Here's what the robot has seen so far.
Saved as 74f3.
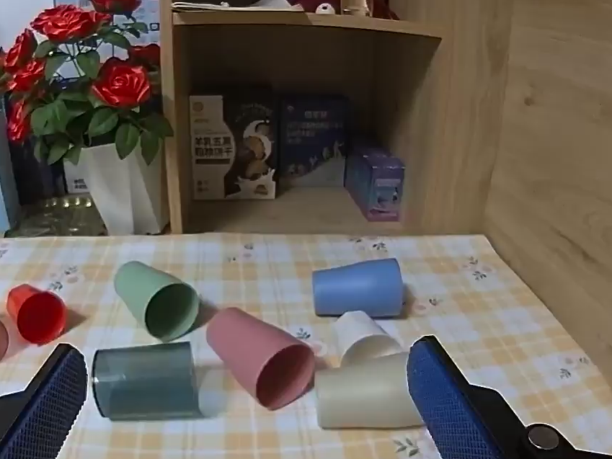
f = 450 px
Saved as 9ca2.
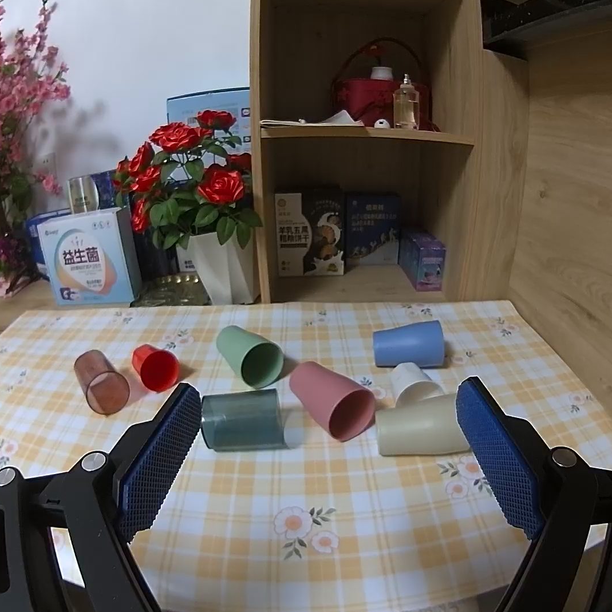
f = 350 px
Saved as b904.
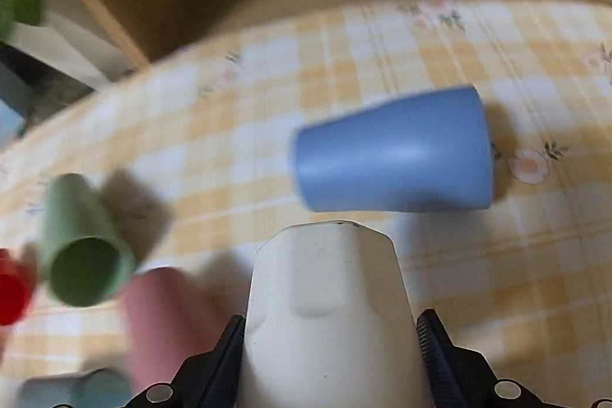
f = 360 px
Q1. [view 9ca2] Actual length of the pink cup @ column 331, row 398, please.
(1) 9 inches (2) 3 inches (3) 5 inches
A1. 3

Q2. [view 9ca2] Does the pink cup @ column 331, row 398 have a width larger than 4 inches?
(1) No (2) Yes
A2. 1

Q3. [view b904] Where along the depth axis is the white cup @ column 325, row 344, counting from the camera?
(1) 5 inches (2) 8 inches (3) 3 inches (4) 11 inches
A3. 3

